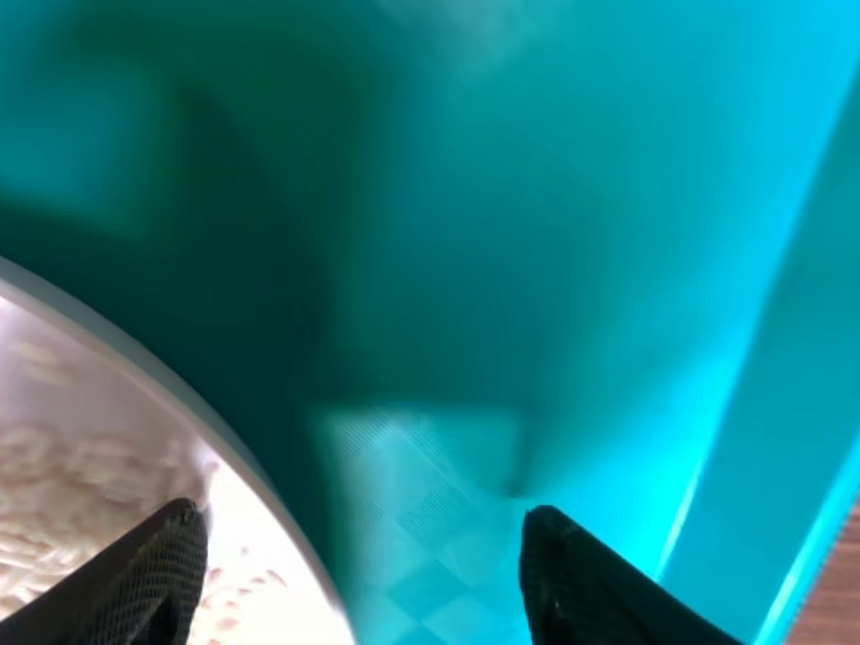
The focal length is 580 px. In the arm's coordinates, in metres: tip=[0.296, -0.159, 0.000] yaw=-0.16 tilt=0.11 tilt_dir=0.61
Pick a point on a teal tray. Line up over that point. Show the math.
Teal tray: at (509, 239)
Spot straight below the gripper: (357, 503)
Error right in the picture ≈ 0.022 m
Error up in the picture ≈ 0.047 m
Picture right, in the arm's axes = (cos(yaw), sin(yaw)) = (cos(-0.16), sin(-0.16)) = (0.987, -0.159)
Picture up, in the arm's axes = (-sin(yaw), cos(yaw)) = (0.159, 0.987)
Move = error right × picture right + error up × picture up = 0.022 × (0.987, -0.159) + 0.047 × (0.159, 0.987) = (0.029, 0.043) m
Target = tip + move = (0.296, -0.159) + (0.029, 0.043) = (0.325, -0.116) m
Distance to move = √(0.029² + 0.043²) = 0.052 m
Lined up before moving (within 0.02 m)? 0.052 ≥ 0.02, so no
